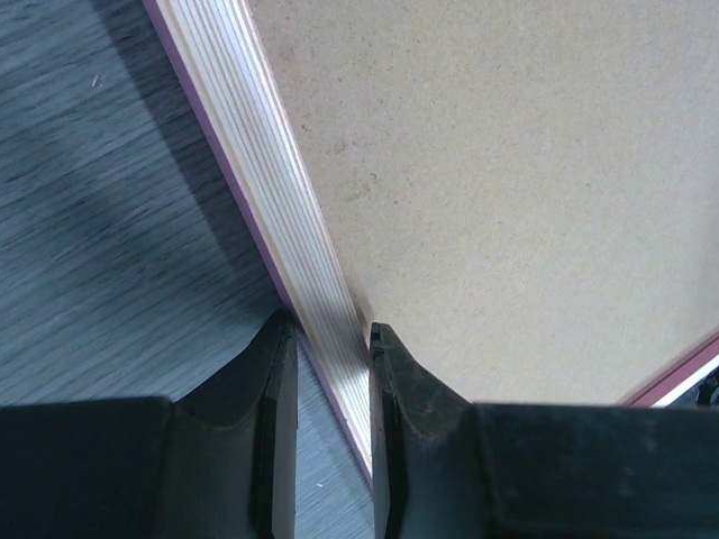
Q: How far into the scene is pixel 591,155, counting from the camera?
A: Around 184 mm
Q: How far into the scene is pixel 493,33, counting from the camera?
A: Around 137 mm
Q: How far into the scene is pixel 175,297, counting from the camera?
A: Around 130 mm
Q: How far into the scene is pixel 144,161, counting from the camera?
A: Around 110 mm
